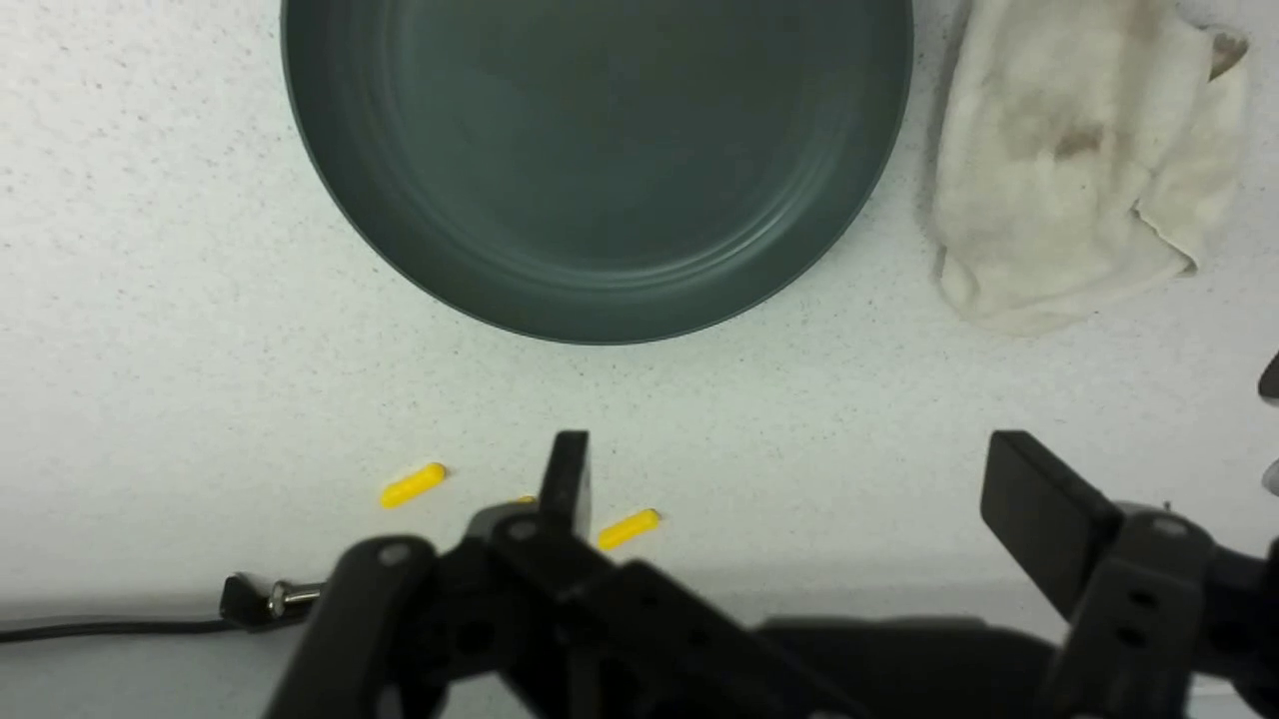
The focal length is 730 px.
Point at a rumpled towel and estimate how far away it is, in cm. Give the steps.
Pixel: (1069, 170)
Endpoints: (935, 167), (1240, 167)
Span in the image = 1240 − 935 = 305 px
Real span ≈ 15.6 cm
Depth = focal length × real span ÷ span in the image = 730 × 15.6 ÷ 305 = 37.3 cm
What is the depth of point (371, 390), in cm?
45.9
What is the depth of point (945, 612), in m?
0.68
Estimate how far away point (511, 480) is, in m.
0.53
